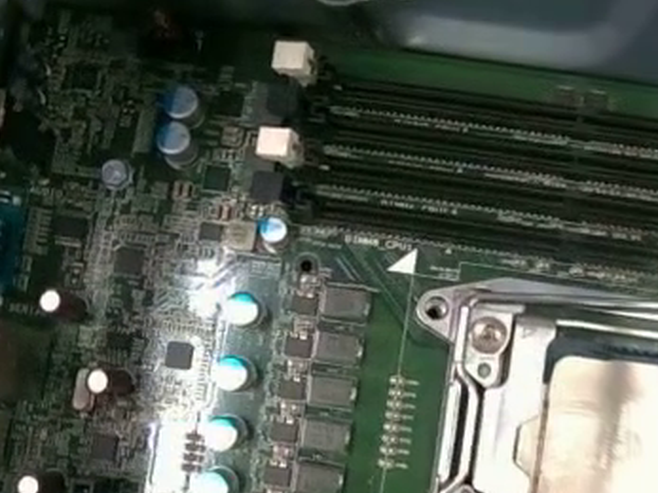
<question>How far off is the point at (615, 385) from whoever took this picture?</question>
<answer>166 mm</answer>
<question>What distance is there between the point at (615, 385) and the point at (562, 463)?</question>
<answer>22 mm</answer>
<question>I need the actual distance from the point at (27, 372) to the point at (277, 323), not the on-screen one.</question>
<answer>60 mm</answer>
